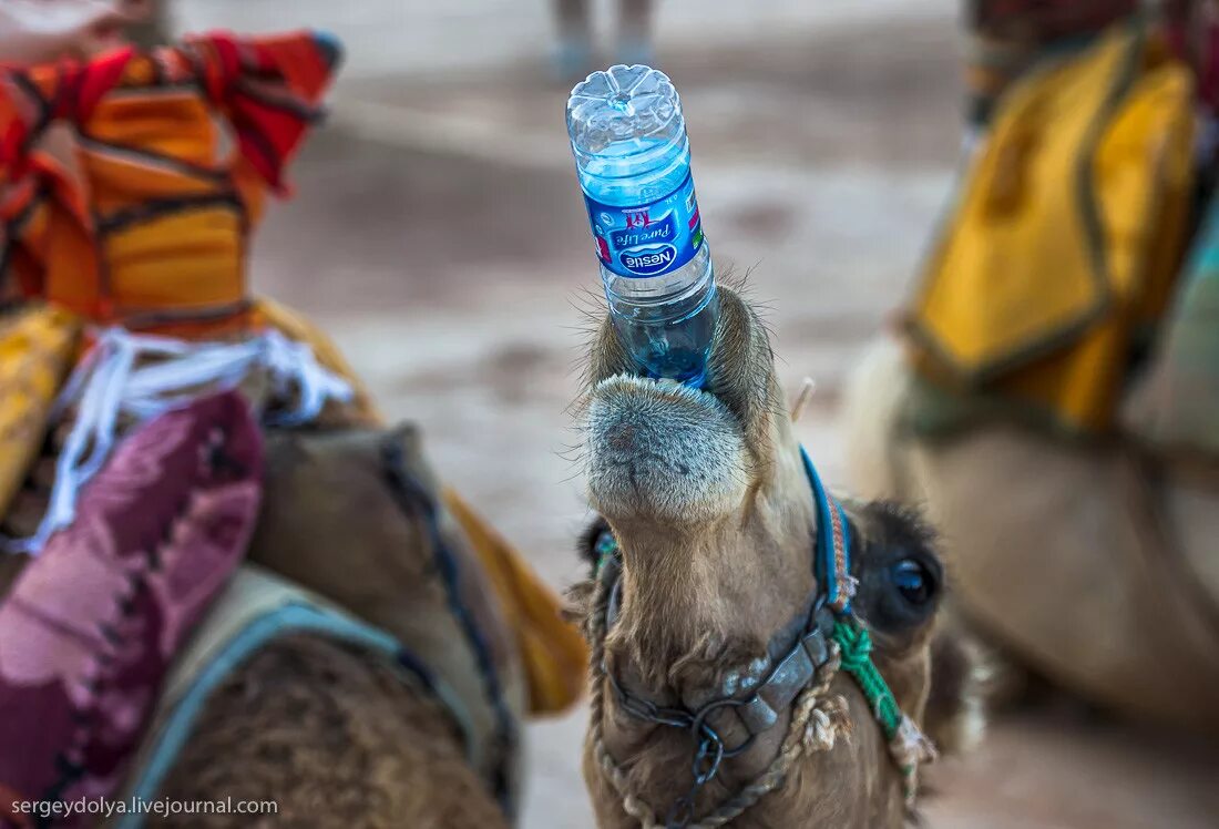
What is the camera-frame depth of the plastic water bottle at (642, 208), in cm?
177.1
